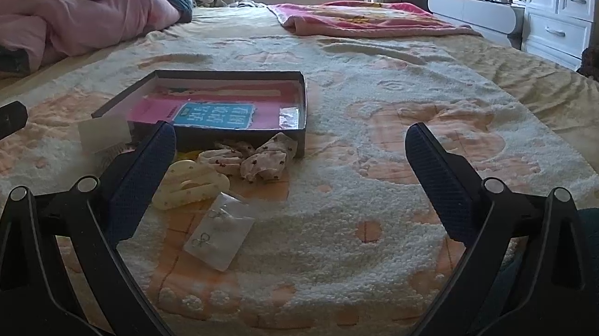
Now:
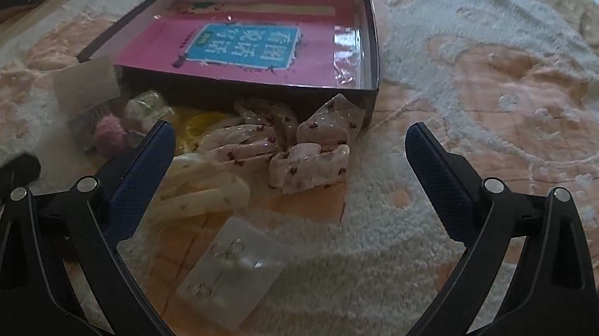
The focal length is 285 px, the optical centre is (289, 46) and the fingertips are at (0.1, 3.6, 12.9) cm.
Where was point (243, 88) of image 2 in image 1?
[218, 134]
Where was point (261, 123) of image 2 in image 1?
[232, 150]
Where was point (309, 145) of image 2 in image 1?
[264, 153]
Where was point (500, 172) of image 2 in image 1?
[399, 173]
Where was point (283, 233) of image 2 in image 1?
[251, 206]
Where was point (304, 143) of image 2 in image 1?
[260, 153]
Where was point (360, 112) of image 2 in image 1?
[294, 142]
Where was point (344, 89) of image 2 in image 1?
[284, 130]
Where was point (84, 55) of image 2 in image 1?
[97, 114]
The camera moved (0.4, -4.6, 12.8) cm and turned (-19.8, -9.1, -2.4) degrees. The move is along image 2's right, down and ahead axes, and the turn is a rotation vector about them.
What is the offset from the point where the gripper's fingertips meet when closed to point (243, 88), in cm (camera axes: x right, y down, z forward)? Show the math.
Same point in image 1: (218, 134)
Lens distortion: too large to triangulate
Depth ≈ 20.8 cm
Right of the camera ≈ -3.5 cm
Down from the camera ≈ 3.2 cm
Offset = (right, down, depth) - fingertips = (-3.5, 3.2, 20.8) - (0.1, 3.6, 12.9) = (-3.6, -0.4, 7.9) cm
Would closing now pinch that exact spot? no
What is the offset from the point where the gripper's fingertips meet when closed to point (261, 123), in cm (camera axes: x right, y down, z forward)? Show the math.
Same point in image 1: (232, 150)
Lens distortion: too large to triangulate
Depth ≈ 18.5 cm
Right of the camera ≈ -1.9 cm
Down from the camera ≈ 5.2 cm
Offset = (right, down, depth) - fingertips = (-1.9, 5.2, 18.5) - (0.1, 3.6, 12.9) = (-2.0, 1.6, 5.6) cm
Would closing now pinch that exact spot? no
